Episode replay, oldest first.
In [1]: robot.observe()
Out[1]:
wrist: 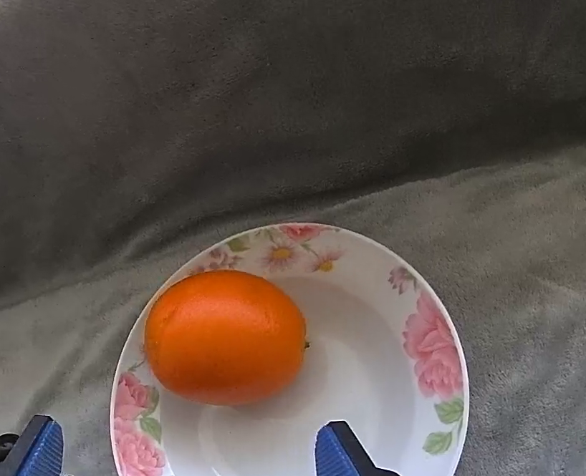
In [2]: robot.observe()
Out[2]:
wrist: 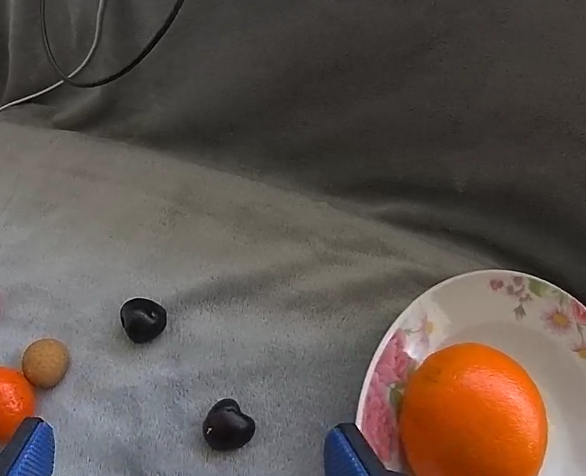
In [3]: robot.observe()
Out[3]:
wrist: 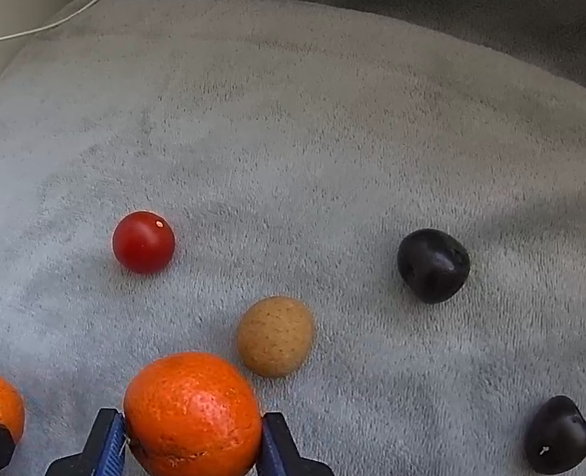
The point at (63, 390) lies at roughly 0.159 meters from the camera.
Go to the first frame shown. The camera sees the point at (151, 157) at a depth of 0.246 meters.
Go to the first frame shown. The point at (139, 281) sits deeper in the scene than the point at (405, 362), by 0.083 meters.
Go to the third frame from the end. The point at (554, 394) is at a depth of 0.184 meters.
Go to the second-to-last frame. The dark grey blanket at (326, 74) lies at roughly 0.252 meters from the camera.
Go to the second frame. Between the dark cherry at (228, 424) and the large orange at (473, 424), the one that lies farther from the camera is the dark cherry.
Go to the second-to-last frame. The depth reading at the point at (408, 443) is 0.169 meters.
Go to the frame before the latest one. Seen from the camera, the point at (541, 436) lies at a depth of 0.150 meters.
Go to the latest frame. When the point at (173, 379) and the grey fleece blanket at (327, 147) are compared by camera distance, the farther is the grey fleece blanket at (327, 147).
